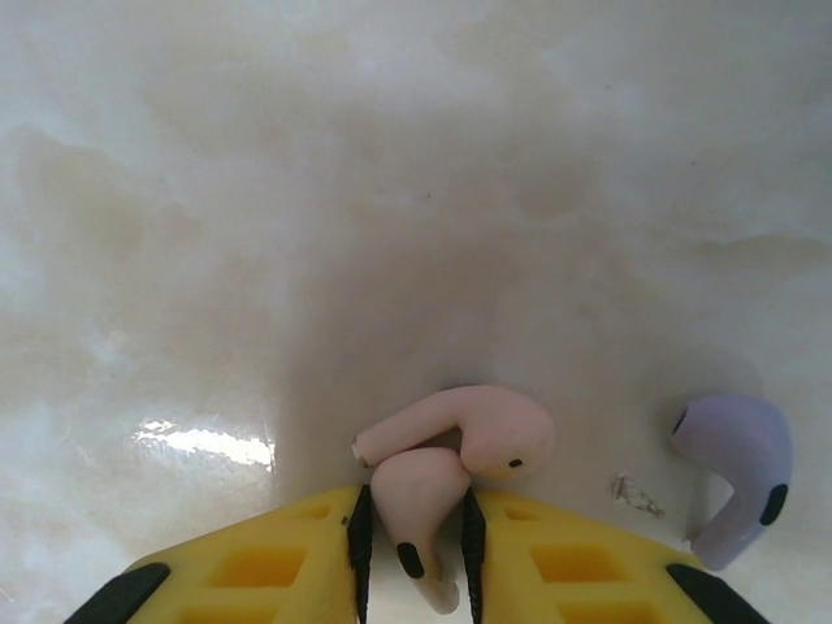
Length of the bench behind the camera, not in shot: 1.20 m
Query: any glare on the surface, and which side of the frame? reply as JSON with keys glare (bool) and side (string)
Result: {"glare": true, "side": "left"}
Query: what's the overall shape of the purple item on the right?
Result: It has a rounded bulb at one end that curves into a narrow stem.
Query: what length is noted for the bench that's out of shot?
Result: The bench's length is given as 1.20 m.
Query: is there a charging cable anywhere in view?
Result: No, there's no cable in view.
Query: The lilac earbud at (733, 460) is how far from the camera?
Result: roughly 8 cm
Query: How far off is the pale pink earbud at (417, 502) from whoever took this picture?
Result: roughly 8 cm
Query: Shift needed to aim at the lilac earbud at (733, 460), excluding any forward motion?
Result: right 5 cm and up 2 cm
Query: Where does the pale pink earbud at (417, 502) lie vertically with respect to the gripper's line of approach, according to the wrist camera?
Result: up 1 cm
